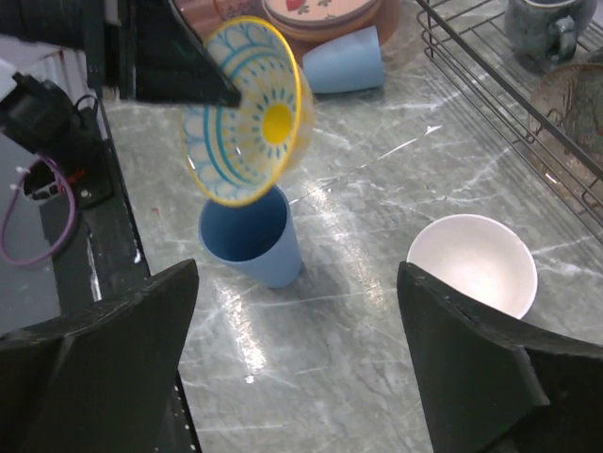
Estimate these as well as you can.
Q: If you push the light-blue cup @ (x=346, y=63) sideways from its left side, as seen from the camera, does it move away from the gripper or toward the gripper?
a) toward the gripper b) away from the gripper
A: b) away from the gripper
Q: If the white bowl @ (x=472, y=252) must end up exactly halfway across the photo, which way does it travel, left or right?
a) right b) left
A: b) left
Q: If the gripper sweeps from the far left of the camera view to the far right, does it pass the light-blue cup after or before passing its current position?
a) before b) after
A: b) after
